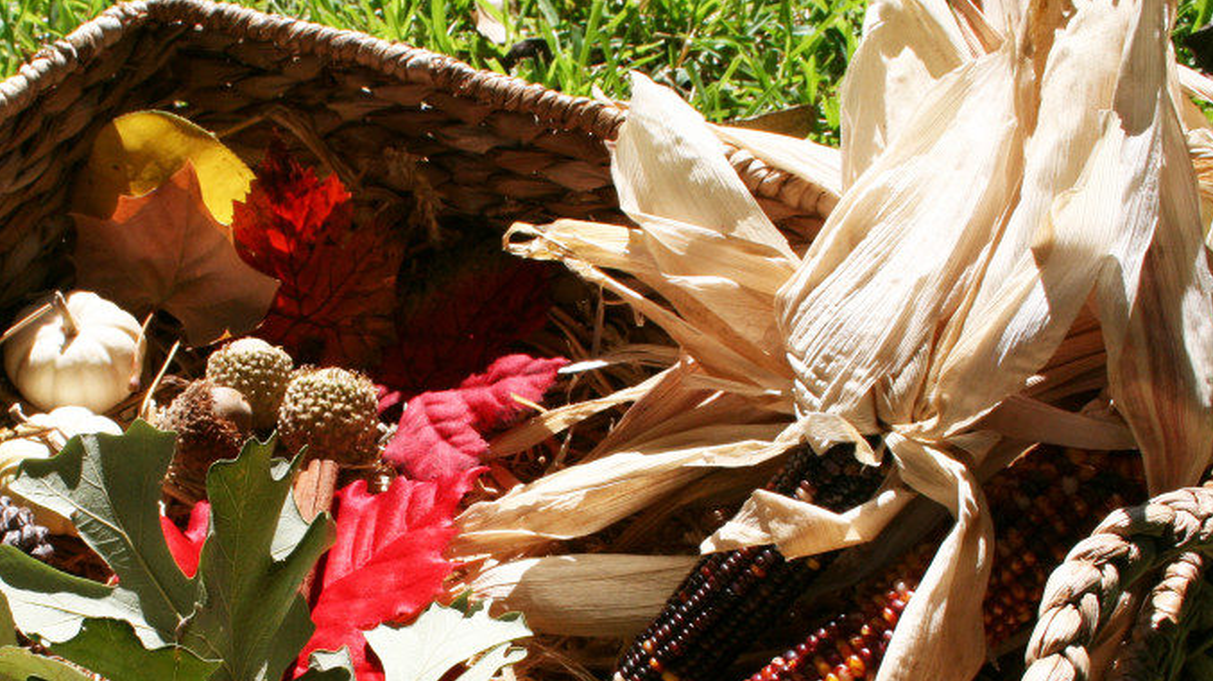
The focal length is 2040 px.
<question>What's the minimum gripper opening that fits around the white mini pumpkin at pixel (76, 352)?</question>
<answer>roughly 5.2cm</answer>
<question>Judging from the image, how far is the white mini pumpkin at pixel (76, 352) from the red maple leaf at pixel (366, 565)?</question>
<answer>About 16.3cm.</answer>
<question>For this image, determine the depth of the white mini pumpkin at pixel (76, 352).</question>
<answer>The camera is 76.1cm from the white mini pumpkin at pixel (76, 352).</answer>
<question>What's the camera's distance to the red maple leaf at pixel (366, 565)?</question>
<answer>It's 67.1cm away.</answer>
